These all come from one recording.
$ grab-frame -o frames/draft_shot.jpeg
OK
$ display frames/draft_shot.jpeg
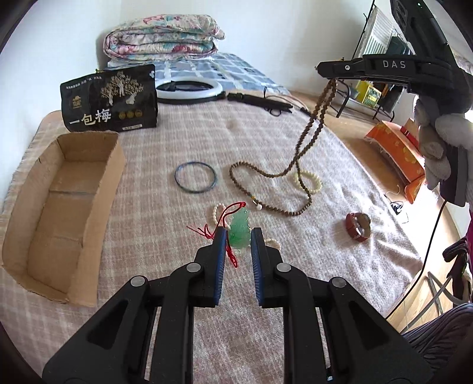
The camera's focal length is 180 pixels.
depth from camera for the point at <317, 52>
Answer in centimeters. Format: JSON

{"result_cm": 147.1}

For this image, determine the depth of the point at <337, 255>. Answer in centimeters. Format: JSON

{"result_cm": 25.1}

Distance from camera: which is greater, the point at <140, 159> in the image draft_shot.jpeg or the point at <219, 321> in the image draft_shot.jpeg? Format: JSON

{"result": "point at <140, 159> in the image draft_shot.jpeg"}

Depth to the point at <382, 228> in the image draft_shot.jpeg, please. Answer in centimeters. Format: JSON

{"result_cm": 30.8}

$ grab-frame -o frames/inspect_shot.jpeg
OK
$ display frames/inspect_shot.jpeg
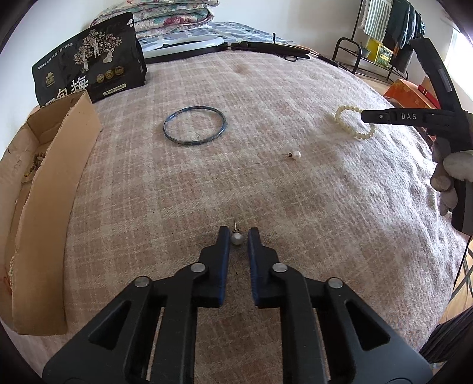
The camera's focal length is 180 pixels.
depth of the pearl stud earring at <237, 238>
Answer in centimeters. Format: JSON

{"result_cm": 12.0}

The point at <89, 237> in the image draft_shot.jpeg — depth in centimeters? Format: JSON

{"result_cm": 14.4}

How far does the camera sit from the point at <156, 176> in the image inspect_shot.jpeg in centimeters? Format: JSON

{"result_cm": 14.7}

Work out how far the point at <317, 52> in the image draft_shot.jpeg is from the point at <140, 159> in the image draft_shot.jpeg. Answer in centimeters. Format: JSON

{"result_cm": 213.6}

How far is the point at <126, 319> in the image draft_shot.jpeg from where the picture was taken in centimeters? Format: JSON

{"result_cm": 4.1}

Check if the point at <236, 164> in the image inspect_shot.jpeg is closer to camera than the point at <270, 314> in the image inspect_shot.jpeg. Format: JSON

{"result": false}

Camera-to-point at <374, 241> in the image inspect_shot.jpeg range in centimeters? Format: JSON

{"result_cm": 12.3}

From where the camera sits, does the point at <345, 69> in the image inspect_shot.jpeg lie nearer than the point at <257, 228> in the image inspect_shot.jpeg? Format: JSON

{"result": false}

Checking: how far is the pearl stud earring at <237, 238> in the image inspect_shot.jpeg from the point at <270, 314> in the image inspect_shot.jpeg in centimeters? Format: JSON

{"result_cm": 5.8}

